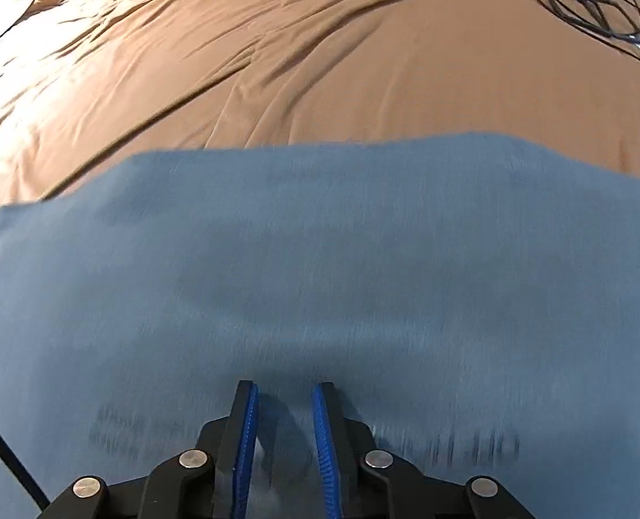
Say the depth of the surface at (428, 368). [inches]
5.0 in
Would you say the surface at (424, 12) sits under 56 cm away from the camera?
yes
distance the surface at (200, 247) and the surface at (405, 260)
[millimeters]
96 mm
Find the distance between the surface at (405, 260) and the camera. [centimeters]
15.0 cm
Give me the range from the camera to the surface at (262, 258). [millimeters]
163 mm
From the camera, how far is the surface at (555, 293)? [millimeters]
132 mm
